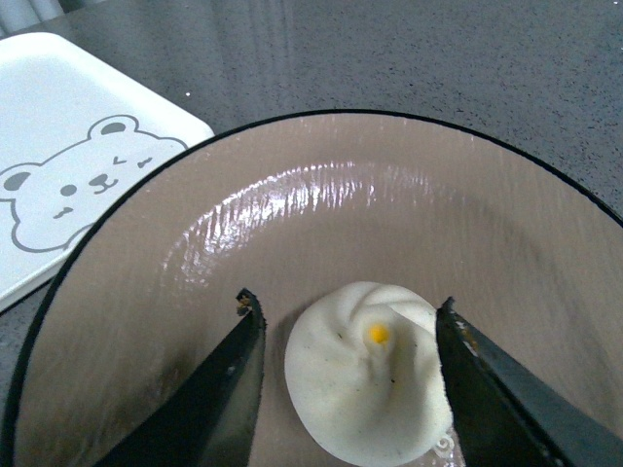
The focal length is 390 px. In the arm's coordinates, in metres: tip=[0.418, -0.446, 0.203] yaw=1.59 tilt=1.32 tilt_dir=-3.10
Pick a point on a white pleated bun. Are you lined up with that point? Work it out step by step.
White pleated bun: pixel (370, 374)
Going straight down, the gripper lands at: (345, 352)
Error right in the image ≈ 0.006 m
Error up in the image ≈ -0.006 m
Image right, in the arm's axes = (cos(yaw), sin(yaw)) = (cos(1.59), sin(1.59)) = (-0.019, 1.000)
Image up, in the arm's axes = (-sin(yaw), cos(yaw)) = (-1.000, -0.019)
Move = error right * image right + error up * image up = 0.006 * (-0.019, 1.000) + (-0.006) * (-1.000, -0.019) = (0.006, 0.006) m
Goal = tip + move = (0.418, -0.446) + (0.006, 0.006) = (0.424, -0.440) m
Distance to move = sqrt(0.006^2 + 0.006^2) = 0.008 m
Lined up (within 0.02 m)? 0.008 < 0.02, so yes
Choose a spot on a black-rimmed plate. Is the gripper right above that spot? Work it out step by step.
Black-rimmed plate: pixel (389, 215)
Going straight down, the gripper lands at: (345, 352)
Error right in the image ≈ 0.026 m
Error up in the image ≈ 0.083 m
Image right, in the arm's axes = (cos(yaw), sin(yaw)) = (cos(1.59), sin(1.59)) = (-0.019, 1.000)
Image up, in the arm's axes = (-sin(yaw), cos(yaw)) = (-1.000, -0.019)
Move = error right * image right + error up * image up = 0.026 * (-0.019, 1.000) + 0.083 * (-1.000, -0.019) = (-0.083, 0.024) m
Goal = tip + move = (0.418, -0.446) + (-0.083, 0.024) = (0.335, -0.422) m
Distance to move = sqrt((-0.083)^2 + 0.024^2) = 0.086 m
Lined up (within 0.02 m)? 0.086 >= 0.02, so no
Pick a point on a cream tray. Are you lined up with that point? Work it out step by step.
Cream tray: pixel (68, 165)
Going straight down, the gripper lands at: (345, 352)
Error right in the image ≈ -0.177 m
Error up in the image ≈ 0.161 m
Image right, in the arm's axes = (cos(yaw), sin(yaw)) = (cos(1.59), sin(1.59)) = (-0.019, 1.000)
Image up, in the arm's axes = (-sin(yaw), cos(yaw)) = (-1.000, -0.019)
Move = error right * image right + error up * image up = -0.177 * (-0.019, 1.000) + 0.161 * (-1.000, -0.019) = (-0.158, -0.180) m
Goal = tip + move = (0.418, -0.446) + (-0.158, -0.180) = (0.260, -0.626) m
Distance to move = sqrt((-0.158)^2 + (-0.180)^2) = 0.240 m
Lined up (within 0.02 m)? 0.240 >= 0.02, so no
